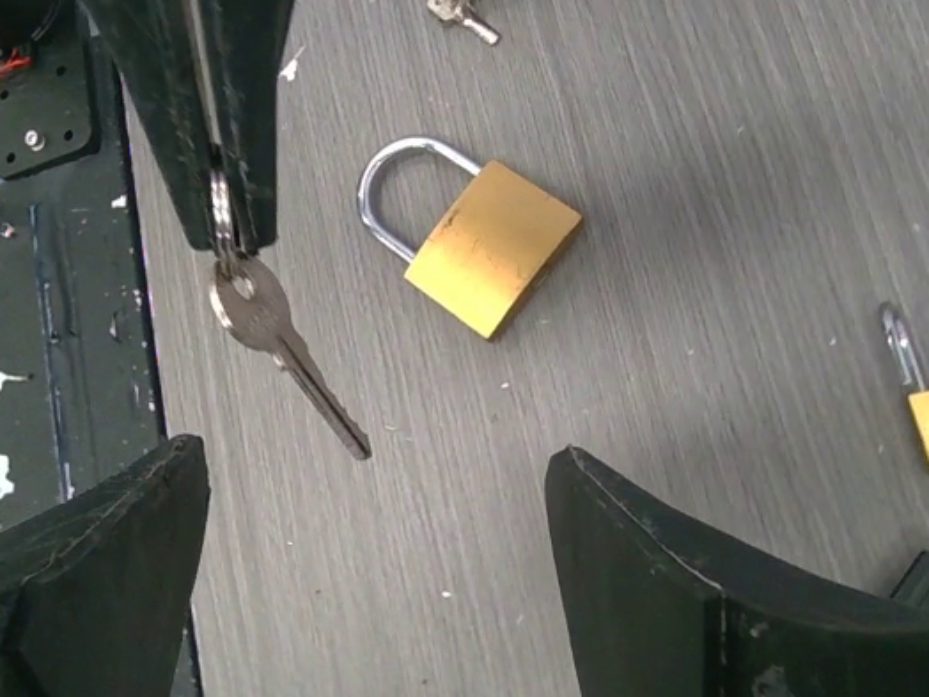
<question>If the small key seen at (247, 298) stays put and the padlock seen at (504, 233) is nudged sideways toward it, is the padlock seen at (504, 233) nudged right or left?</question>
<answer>left</answer>
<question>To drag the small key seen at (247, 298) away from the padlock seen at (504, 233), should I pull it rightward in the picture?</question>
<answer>no</answer>
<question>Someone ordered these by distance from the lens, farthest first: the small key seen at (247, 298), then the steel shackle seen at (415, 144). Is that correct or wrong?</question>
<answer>wrong</answer>
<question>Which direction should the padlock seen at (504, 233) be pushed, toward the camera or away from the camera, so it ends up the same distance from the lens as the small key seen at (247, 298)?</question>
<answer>toward the camera</answer>
